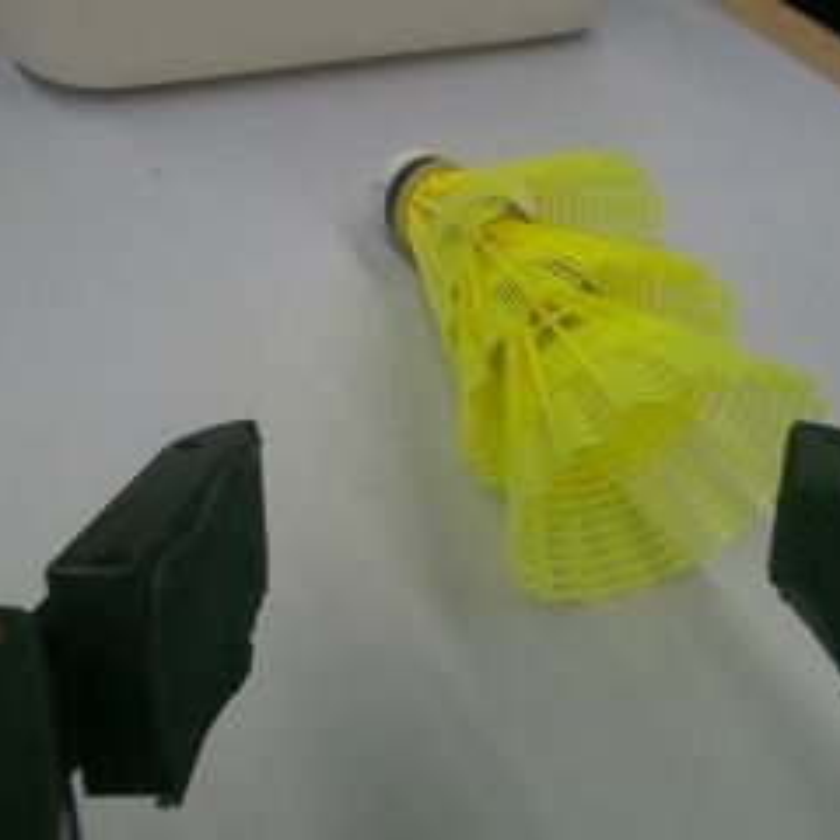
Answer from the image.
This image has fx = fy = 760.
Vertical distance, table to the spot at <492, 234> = 4.2 cm
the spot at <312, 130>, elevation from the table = 0.0 cm
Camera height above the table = 14.5 cm
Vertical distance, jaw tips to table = 5.5 cm
